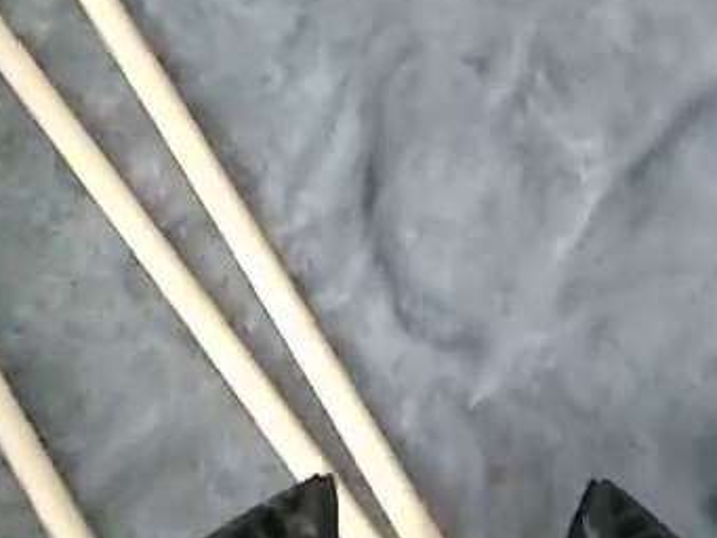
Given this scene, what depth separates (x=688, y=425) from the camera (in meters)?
0.154

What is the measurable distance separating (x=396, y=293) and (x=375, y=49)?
1.64 inches

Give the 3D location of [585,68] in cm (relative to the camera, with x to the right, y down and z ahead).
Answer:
(3.8, -3.3, 16.1)

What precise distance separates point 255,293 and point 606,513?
73 mm

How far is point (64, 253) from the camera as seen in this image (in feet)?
0.553

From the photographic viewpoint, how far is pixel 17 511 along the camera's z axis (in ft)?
0.540

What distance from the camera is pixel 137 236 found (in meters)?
0.163

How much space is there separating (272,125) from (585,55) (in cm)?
5.4

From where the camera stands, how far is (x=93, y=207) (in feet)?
0.554

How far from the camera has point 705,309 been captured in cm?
15.5

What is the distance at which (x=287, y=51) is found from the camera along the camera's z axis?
167 mm

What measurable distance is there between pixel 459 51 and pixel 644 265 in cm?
4.7

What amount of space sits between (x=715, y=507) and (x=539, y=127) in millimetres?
69

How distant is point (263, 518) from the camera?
0.115 meters

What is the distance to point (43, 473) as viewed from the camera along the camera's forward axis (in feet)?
0.531

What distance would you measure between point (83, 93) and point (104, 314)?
3.9 centimetres

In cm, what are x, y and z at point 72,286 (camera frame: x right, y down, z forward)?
(-5.0, 0.3, 16.8)

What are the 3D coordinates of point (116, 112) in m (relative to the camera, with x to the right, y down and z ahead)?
(-0.042, -0.027, 0.170)
